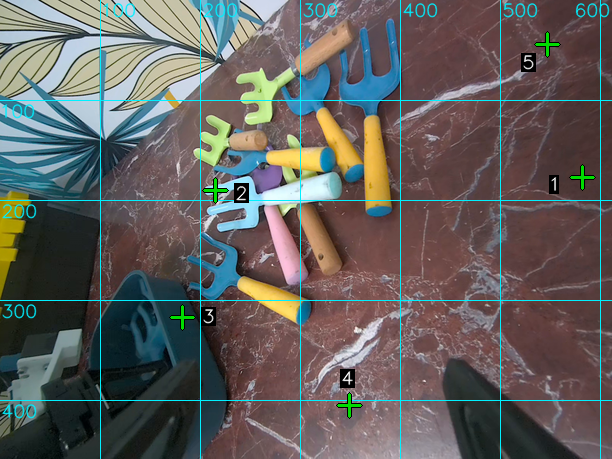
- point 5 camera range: 21 centimetres
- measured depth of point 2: 38 centimetres
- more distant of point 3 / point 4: point 3
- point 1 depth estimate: 18 centimetres
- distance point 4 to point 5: 35 centimetres
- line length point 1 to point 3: 44 centimetres
